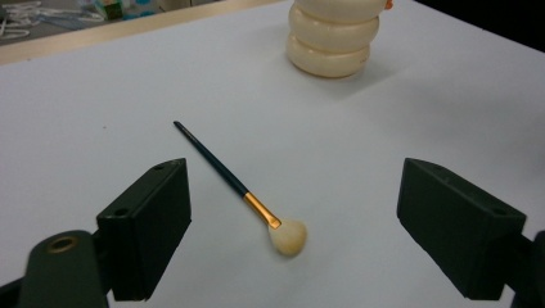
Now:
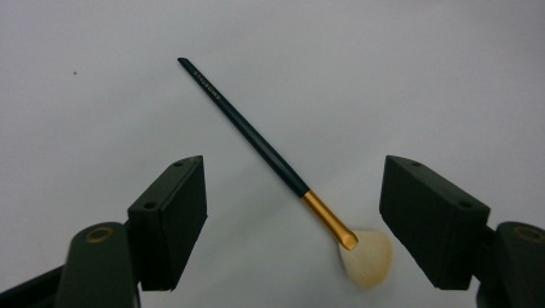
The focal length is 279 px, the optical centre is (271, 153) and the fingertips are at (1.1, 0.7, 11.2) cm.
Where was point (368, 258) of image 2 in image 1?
[288, 232]
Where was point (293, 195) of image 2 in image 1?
[239, 198]
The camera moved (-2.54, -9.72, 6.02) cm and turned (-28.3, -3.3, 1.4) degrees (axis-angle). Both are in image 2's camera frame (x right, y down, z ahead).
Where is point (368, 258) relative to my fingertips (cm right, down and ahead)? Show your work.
In image 1: (288, 232)
Lens distortion: small
With the camera's turn undone = (288, 232) rotated by (28.3, 3.3, -1.4) degrees = (304, 91)
Parallax in y = 91 - 258 = -167 px
Pixels from centre = 91 - 153 = -62 px
Depth = (focal length * move down - pixels from centre * move ahead) / parallax = (279 * (-9.72) - (-62) * 6.02) / (-167) = (-2711.88 - (-373.24)) / (-167) = -2338.64 / (-167) = 14.0 cm
Right of the camera = (x - centre x) * depth / focal length = (368 - 271) * 14.0 / 279 = 4.9 cm
Down from the camera = (y - centre y) * depth / focal length = (258 - 153) * 14.0 / 279 = 5.3 cm
Offset = (right, down, depth) - fingertips = (4.9, 5.3, 14.0) - (1.1, 0.7, 11.2) = (3.8, 4.6, 2.8) cm
Is that point where the fingertips would close? no
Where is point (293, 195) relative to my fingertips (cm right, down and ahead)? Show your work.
In image 1: (239, 198)
Lens distortion: small
With the camera's turn undone = (239, 198) rotated by (28.3, 3.3, -1.4) degrees = (254, 57)
Parallax in y = 57 - 195 = -138 px
Pixels from centre = 57 - 153 = -96 px
Depth = (focal length * move down - pixels from centre * move ahead) / parallax = (279 * (-9.72) - (-96) * 6.02) / (-138) = (-2711.88 - (-577.92)) / (-138) = -2133.96 / (-138) = 15.5 cm
Right of the camera = (x - centre x) * depth / focal length = (293 - 271) * 15.5 / 279 = 1.2 cm
Down from the camera = (y - centre y) * depth / focal length = (195 - 153) * 15.5 / 279 = 2.3 cm
Offset = (right, down, depth) - fingertips = (1.2, 2.3, 15.5) - (1.1, 0.7, 11.2) = (0.1, 1.6, 4.3) cm
Is that point where the fingertips would close? no
